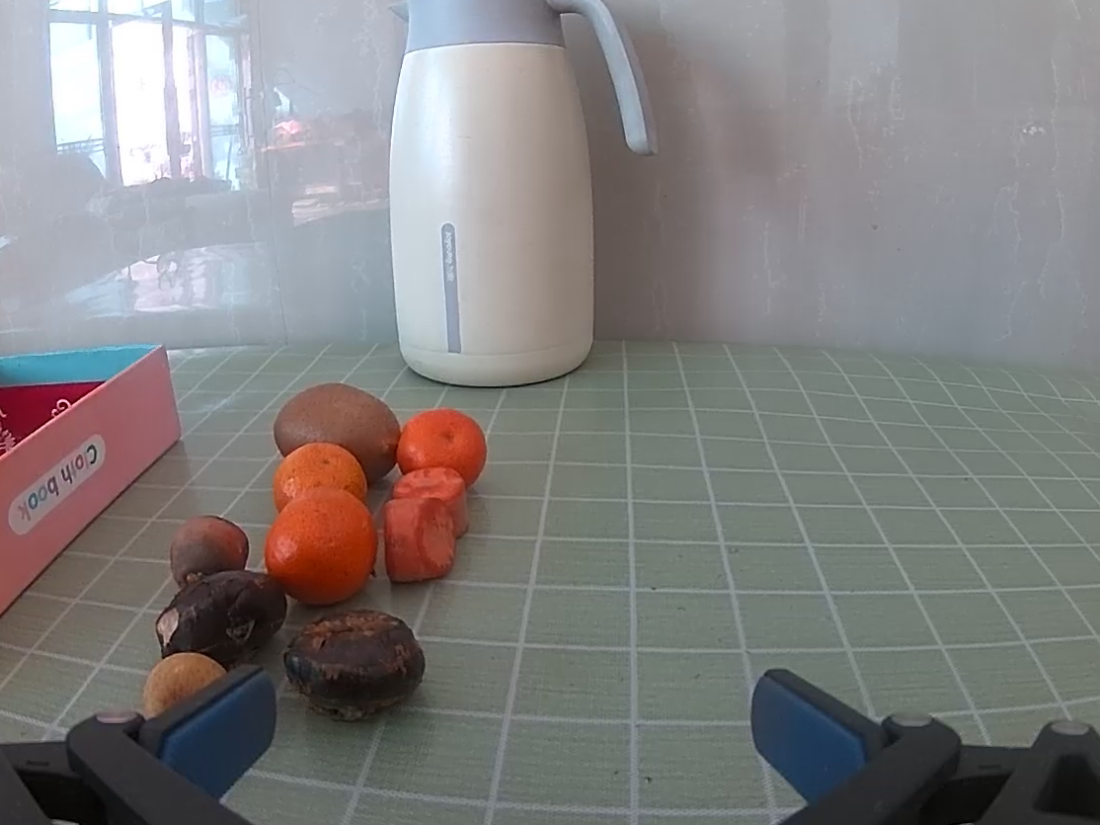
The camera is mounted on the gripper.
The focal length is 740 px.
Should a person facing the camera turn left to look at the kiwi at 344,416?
no

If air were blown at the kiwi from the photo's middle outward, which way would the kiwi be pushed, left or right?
left

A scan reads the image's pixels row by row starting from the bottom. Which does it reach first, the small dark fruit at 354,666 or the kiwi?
the small dark fruit

